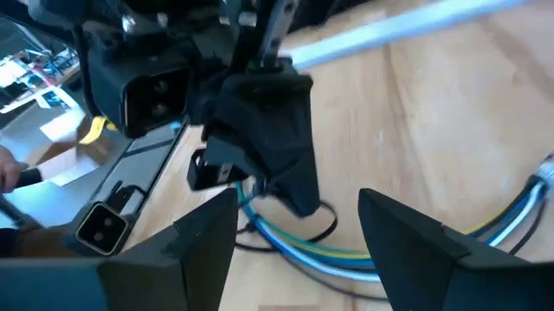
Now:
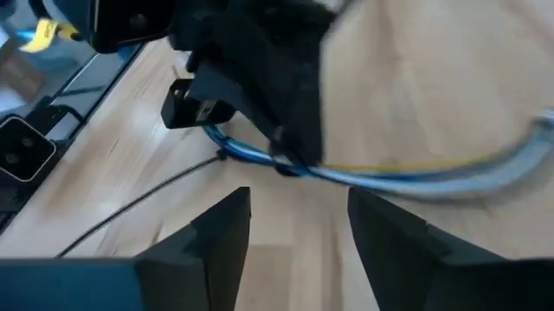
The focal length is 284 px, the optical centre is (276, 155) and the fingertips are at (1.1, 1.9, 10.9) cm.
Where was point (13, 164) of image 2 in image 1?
[99, 241]
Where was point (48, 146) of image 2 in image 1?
[122, 223]
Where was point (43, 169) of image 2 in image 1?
[119, 243]
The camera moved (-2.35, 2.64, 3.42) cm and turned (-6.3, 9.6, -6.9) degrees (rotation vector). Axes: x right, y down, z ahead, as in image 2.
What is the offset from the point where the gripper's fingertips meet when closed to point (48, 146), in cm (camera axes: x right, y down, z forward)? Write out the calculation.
In image 1: (122, 223)
Lens distortion: small
Without the rotation = (122, 223) rotated by (6.3, -9.6, 6.9) degrees = (51, 173)
Parallax in y = 173 − 146 = 27 px
Pixels from centre = 173 − 155 = 18 px
Depth = (focal length × move down − pixels from centre × move ahead) / parallax = (284 × 2.64 − 18 × 3.42) / 27 = (749.76 − 61.56) / 27 = 688.2 / 27 = 25.5 cm
Right of the camera ≈ -20.8 cm
Down from the camera ≈ -0.8 cm
From the fingertips = (right, down, depth) − fingertips = (-20.8, -0.8, 25.5) − (1.1, 1.9, 10.9) = (-21.9, -2.7, 14.6) cm
Between the fingers? no
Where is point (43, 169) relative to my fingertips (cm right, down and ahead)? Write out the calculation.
In image 1: (119, 243)
Lens distortion: small
Without the rotation = (119, 243) rotated by (6.3, -9.6, 6.9) degrees = (46, 194)
Parallax in y = 194 − 169 = 25 px
Pixels from centre = 194 − 155 = 39 px
Depth = (focal length × move down − pixels from centre × move ahead) / parallax = (284 × 2.64 − 39 × 3.42) / 25 = (749.76 − 133.38) / 25 = 616.38 / 25 = 24.7 cm
Right of the camera ≈ -20.6 cm
Down from the camera ≈ 1.3 cm
From the fingertips = (right, down, depth) − fingertips = (-20.6, 1.3, 24.7) − (1.1, 1.9, 10.9) = (-21.7, -0.6, 13.8) cm
Between the fingers? no
